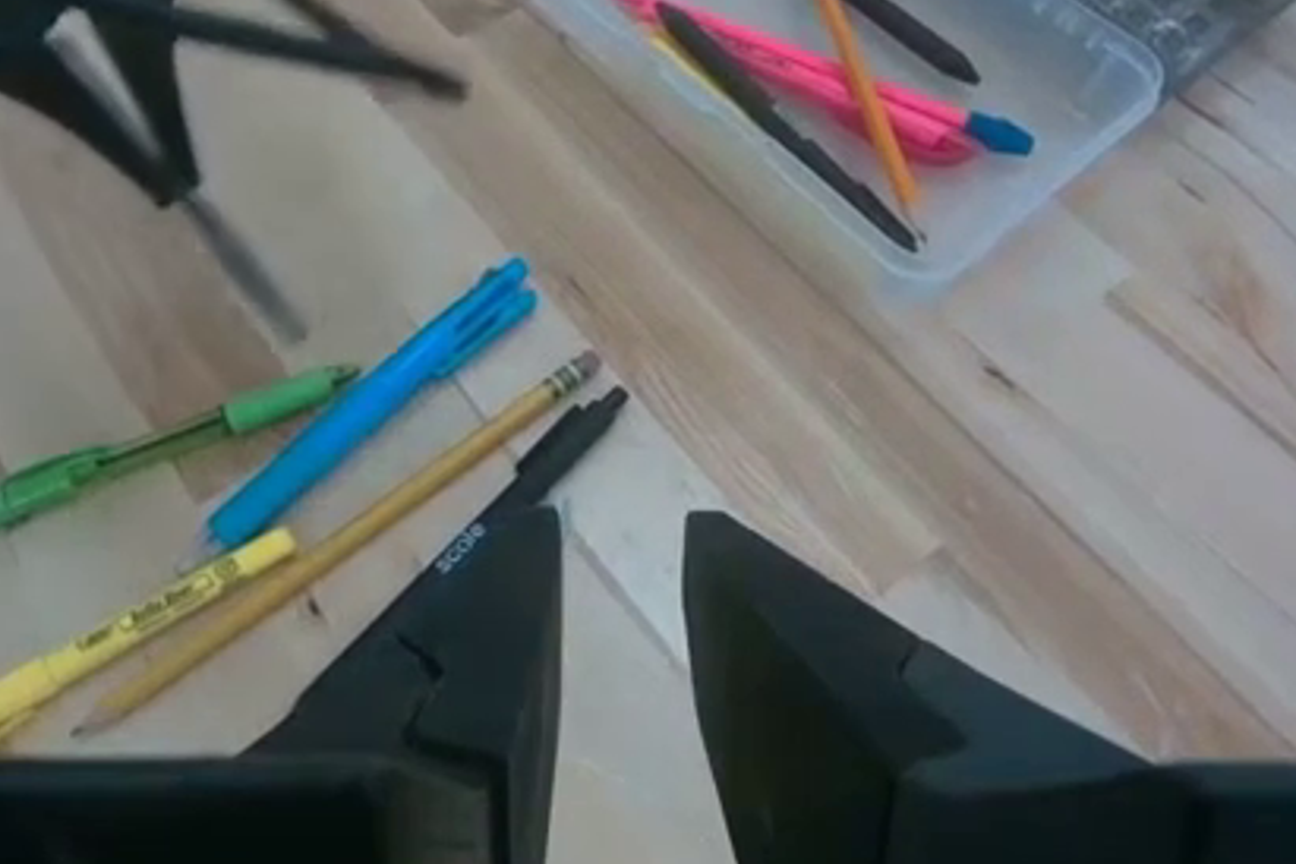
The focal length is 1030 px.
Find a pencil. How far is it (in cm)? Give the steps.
Pixel: (231, 622)
Edges: (76, 733), (597, 361)
Size in the image = sqrt((597 - 76)**2 + (733 - 361)**2) = 640 px
True size ~ 19.0 cm
Distance from the camera = focal length * true size / size in the image = 1030 * 19.0 / 640 = 30.6 cm
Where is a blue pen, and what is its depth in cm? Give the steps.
Pixel: (499, 304)
Edges: (213, 542), (529, 275)
Size in the image = sqrt((529 - 213)**2 + (542 - 275)**2) = 414 px
True size ~ 13.3 cm
Distance from the camera = focal length * true size / size in the image = 1030 * 13.3 / 414 = 33.1 cm
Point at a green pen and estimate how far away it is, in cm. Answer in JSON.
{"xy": [52, 480], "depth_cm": 31.5}
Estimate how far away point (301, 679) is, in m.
0.294
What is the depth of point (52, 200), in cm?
37.5
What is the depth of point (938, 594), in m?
0.307
